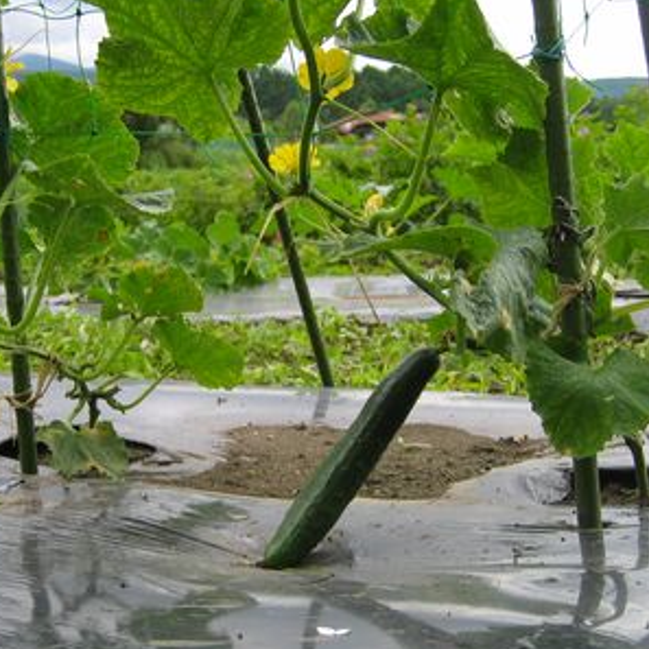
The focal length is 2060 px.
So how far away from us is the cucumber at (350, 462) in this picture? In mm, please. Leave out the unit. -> 1634
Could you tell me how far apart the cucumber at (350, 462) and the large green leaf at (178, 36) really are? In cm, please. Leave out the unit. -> 36.4
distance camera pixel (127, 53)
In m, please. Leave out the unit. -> 1.651
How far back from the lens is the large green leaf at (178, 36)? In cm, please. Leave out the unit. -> 162.7
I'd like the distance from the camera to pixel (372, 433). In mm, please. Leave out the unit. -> 1650
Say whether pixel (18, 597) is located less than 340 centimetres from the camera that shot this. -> yes
